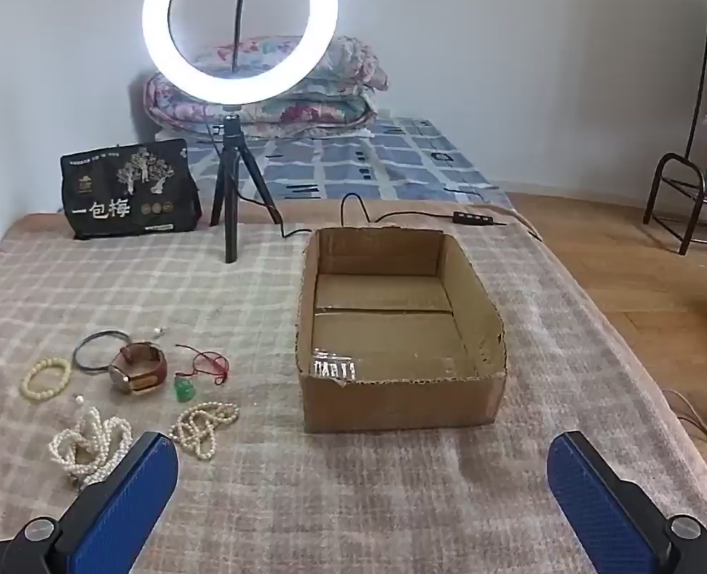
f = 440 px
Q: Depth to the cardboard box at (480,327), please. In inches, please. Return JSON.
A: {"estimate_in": 16.2}
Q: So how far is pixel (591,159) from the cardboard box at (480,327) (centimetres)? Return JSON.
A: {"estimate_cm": 183.2}
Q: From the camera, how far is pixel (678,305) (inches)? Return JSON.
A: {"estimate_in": 44.8}
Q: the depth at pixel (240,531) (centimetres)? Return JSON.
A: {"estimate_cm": 26.2}
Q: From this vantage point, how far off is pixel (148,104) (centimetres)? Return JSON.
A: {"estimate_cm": 115.0}
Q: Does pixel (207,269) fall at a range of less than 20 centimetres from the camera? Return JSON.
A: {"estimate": false}
